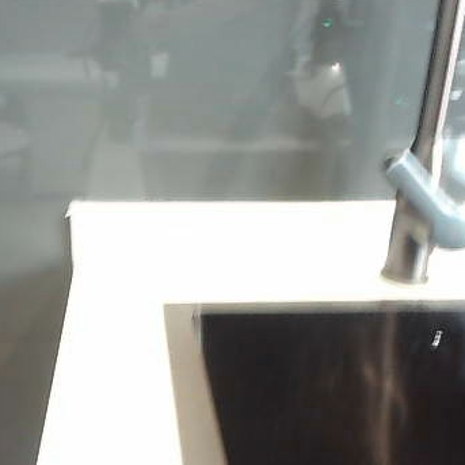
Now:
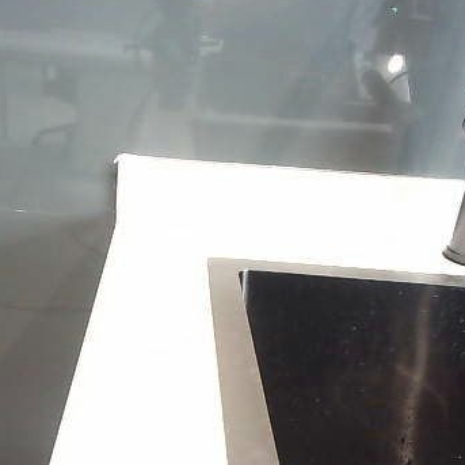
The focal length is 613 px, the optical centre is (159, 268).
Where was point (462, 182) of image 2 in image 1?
[392, 202]
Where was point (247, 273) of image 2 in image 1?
[200, 316]
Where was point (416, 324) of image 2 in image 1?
[359, 346]
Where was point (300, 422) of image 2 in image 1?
[263, 446]
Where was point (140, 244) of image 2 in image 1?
[98, 293]
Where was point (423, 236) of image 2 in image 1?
[359, 258]
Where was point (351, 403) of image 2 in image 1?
[308, 423]
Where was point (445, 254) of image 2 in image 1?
[382, 274]
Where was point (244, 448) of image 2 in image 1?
out of view
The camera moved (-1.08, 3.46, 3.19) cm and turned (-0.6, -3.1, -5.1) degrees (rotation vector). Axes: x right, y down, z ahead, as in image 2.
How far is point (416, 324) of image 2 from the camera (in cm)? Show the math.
Match in image 1: (359, 346)
Lens distortion: small
Corrected for the turn = (359, 346) rotated by (0.6, 3.1, 5.1) degrees = (388, 360)
Shift in y = 360 − 324 = 36 px
Pixels from centre = 360 − 268 = 92 px
Depth = (focal length × move down − pixels from centre × move ahead) ÷ shift = (613 × 3.46 − 92 × 3.19) ÷ 36 = (2120.98 − 293.48) ÷ 36 = 1827.5 ÷ 36 = 50.8 cm
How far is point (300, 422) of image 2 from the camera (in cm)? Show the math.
Match in image 1: (263, 446)
Lens distortion: small
Corrected for the turn = (263, 446) rotated by (0.6, 3.1, 5.1) degrees = (281, 451)
Shift in y = 451 − 422 = 29 px
Pixels from centre = 451 − 268 = 183 px
Depth = (focal length × move down − pixels from centre × move ahead) ÷ shift = (613 × 3.46 − 183 × 3.19) ÷ 29 = (2120.98 − 583.77) ÷ 29 = 1537.21 ÷ 29 = 53.0 cm
